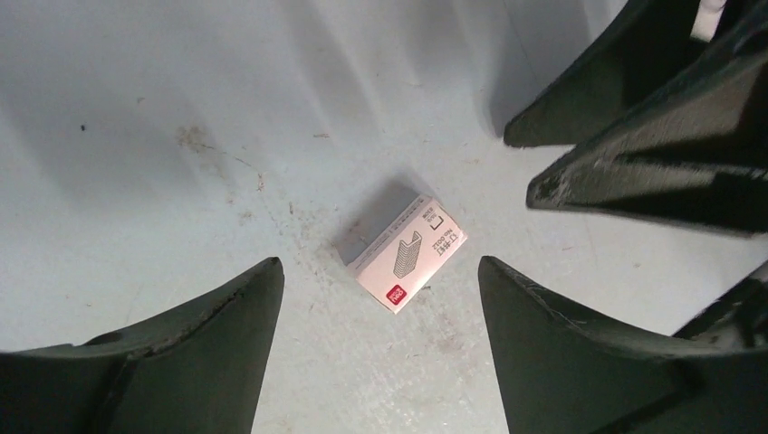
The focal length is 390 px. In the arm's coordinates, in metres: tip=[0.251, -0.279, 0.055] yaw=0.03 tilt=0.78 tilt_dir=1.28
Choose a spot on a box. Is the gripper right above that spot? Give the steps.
Box: pixel (379, 271)
Spot straight below the gripper: (352, 239)
Gap right in the picture ≈ 0.010 m
Gap up in the picture ≈ -0.013 m
Picture right, in the arm's axes = (cos(yaw), sin(yaw)) = (cos(0.03), sin(0.03)) = (1.000, 0.030)
Picture up, in the arm's axes = (-sin(yaw), cos(yaw)) = (-0.030, 1.000)
Move = gap right × picture right + gap up × picture up = 0.010 × (1.000, 0.030) + (-0.013) × (-0.030, 1.000) = (0.010, -0.013) m
New position = tip + move = (0.251, -0.279) + (0.010, -0.013) = (0.261, -0.292) m
Length of the move = √(0.010² + (-0.013)²) = 0.016 m
Lined up (within 0.02 m)? 0.016 < 0.02, so yes
